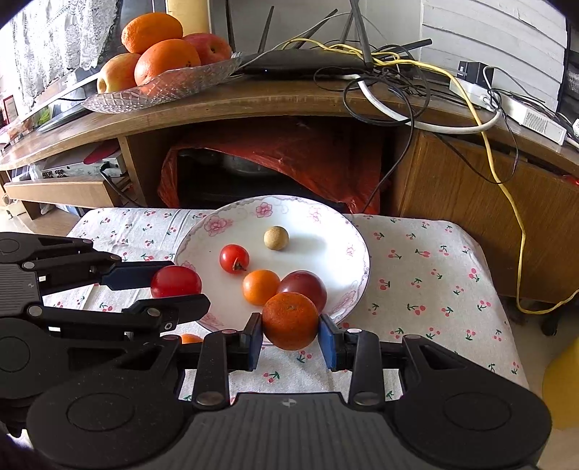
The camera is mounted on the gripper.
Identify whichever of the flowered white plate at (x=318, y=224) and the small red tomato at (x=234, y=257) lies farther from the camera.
The flowered white plate
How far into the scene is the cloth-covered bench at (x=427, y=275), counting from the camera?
25.7cm
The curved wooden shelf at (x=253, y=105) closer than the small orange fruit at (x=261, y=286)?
No
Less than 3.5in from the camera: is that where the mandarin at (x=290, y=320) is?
No
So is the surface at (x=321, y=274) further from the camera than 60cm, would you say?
No
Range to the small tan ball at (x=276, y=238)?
26.8cm
